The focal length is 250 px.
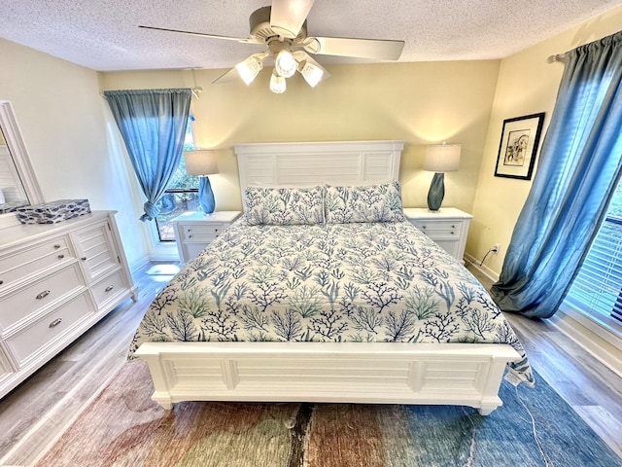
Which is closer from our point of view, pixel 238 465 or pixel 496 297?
pixel 238 465

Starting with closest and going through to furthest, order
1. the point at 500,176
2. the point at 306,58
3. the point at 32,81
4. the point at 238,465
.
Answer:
the point at 238,465 → the point at 306,58 → the point at 32,81 → the point at 500,176

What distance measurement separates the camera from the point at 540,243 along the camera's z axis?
6.49 ft

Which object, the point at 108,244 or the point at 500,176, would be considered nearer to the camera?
the point at 108,244

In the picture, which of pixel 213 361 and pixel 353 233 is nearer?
pixel 213 361

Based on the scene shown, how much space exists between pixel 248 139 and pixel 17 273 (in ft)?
7.18

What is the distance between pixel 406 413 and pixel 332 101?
2.82 meters

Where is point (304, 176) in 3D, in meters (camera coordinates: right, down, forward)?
(-0.07, -0.66, 2.91)

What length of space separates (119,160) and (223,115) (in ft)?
4.44

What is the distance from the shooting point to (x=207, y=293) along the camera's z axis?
1298 millimetres

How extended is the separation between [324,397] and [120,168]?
3258mm

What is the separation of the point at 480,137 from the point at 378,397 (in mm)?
2899

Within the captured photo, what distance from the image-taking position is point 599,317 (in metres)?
1.82

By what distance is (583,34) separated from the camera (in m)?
1.79

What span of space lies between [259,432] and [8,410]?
1.48 metres

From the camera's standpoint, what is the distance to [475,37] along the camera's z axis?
2.01 m

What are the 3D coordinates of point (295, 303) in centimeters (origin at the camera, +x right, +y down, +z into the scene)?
(-8, 35, 125)

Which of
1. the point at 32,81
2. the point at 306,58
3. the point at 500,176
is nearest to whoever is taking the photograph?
the point at 306,58

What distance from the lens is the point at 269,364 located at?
51.3 inches

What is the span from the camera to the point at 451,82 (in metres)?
2.66

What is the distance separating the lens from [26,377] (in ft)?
5.17

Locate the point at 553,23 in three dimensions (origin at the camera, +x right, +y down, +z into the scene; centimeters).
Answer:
(175, -151, 180)

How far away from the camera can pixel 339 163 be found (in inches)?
113
